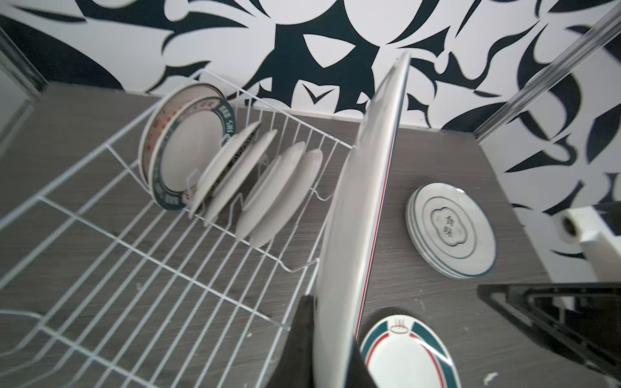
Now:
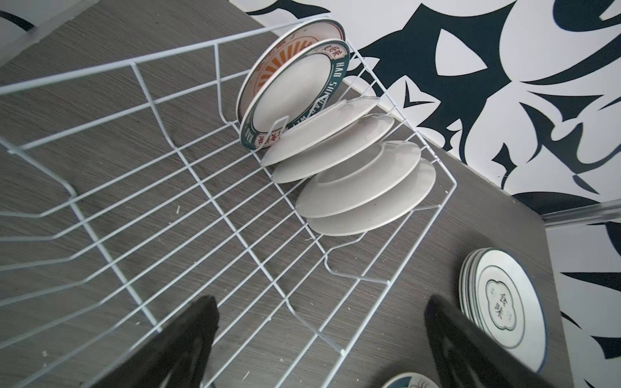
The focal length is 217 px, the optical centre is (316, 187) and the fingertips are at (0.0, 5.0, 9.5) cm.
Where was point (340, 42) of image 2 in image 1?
[206, 98]
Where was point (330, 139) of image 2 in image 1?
[232, 169]
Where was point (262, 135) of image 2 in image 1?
[186, 193]
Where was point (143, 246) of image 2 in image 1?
[117, 330]
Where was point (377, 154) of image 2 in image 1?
[276, 161]
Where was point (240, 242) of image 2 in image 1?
[199, 286]
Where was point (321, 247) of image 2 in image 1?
[272, 256]
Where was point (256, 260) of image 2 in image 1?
[218, 294]
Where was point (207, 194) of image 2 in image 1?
[156, 262]
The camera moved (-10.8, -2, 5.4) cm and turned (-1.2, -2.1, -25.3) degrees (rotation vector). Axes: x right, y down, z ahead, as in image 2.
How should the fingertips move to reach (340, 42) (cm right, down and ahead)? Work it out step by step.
Same point in image 1: (206, 98)
Lens distortion: small
Without the rotation = (206, 98) rotated by (1.2, 2.1, 25.3) degrees = (263, 57)
Parallax in x = 263 - 340 = -77 px
Pixels from centre = 263 - 316 = -53 px
Depth = (focal length * move right - pixels from centre * move ahead) / parallax = (217 * (-10.8) - (-53) * 5.4) / (-77) = (-2343.6 - (-286.2)) / (-77) = -2057.4 / (-77) = 26.7 cm
Right of the camera: about 3.0 cm
Down from the camera: about -16.7 cm
Offset = (right, down, depth) - fingertips = (3.0, -16.7, 26.7) - (0.0, 5.0, 9.5) = (3.0, -21.7, 17.2) cm
Would closing now pinch that exact spot? no
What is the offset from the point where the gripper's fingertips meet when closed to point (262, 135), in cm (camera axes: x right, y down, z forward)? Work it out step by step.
Same point in image 1: (186, 193)
Lens distortion: small
Without the rotation = (186, 193) rotated by (1.2, 2.1, 25.3) degrees = (207, 135)
Parallax in x = 207 - 262 = -55 px
Pixels from centre = 207 - 316 = -109 px
Depth = (focal length * move right - pixels from centre * move ahead) / parallax = (217 * (-10.8) - (-109) * 5.4) / (-55) = (-2343.6 - (-588.6)) / (-55) = -1755 / (-55) = 31.9 cm
Right of the camera: about -8.0 cm
Down from the camera: about -7.1 cm
Offset = (right, down, depth) - fingertips = (-8.0, -7.1, 31.9) - (0.0, 5.0, 9.5) = (-8.0, -12.1, 22.4) cm
Would closing now pinch that exact spot? no
